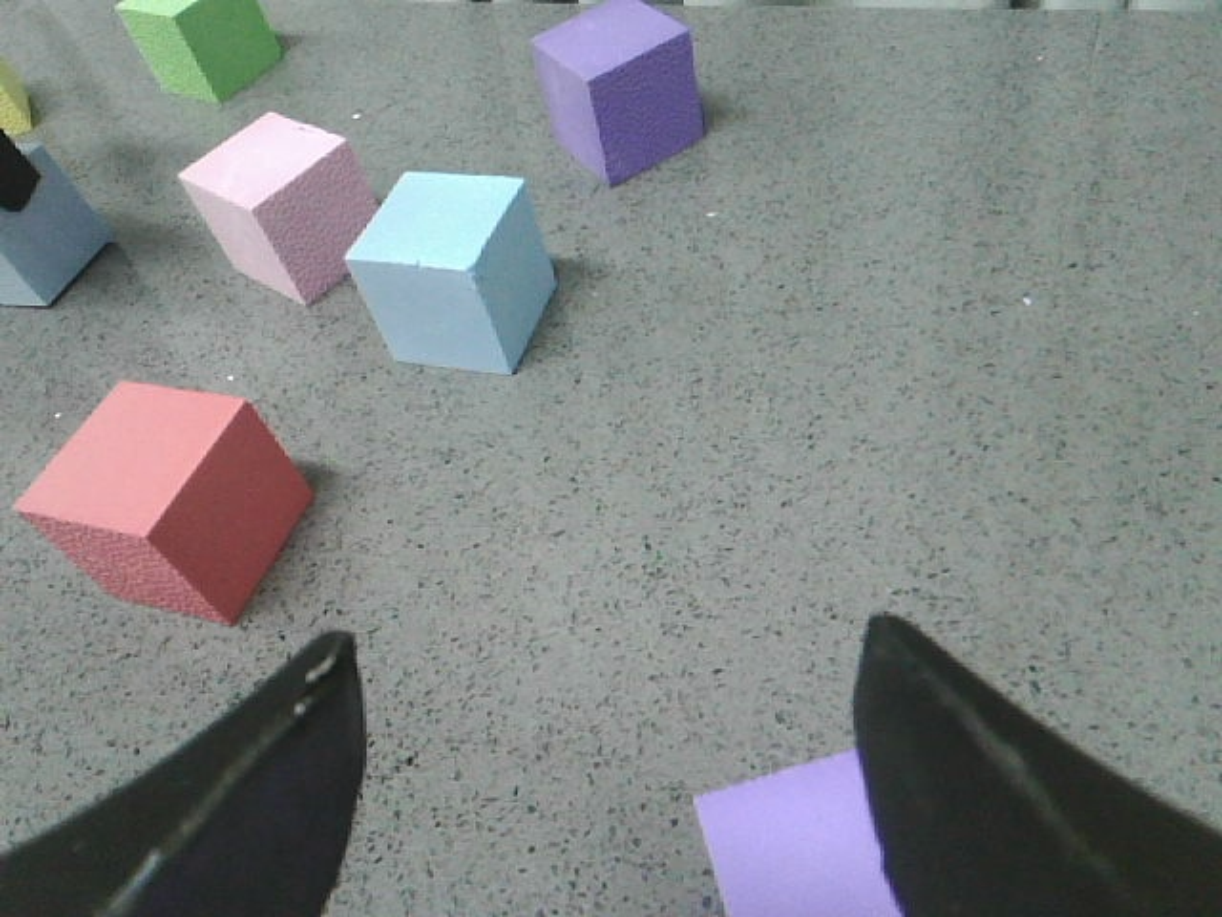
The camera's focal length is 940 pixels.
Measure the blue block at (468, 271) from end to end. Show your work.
True size ≈ 9.5 cm
Edge pixels: (346, 259), (555, 280)
Size in pixels = √((555 - 346)² + (280 - 259)²) = 210 px
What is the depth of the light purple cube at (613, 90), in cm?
49.1
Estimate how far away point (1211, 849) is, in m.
0.067
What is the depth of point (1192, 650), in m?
0.285
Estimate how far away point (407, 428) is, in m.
0.402
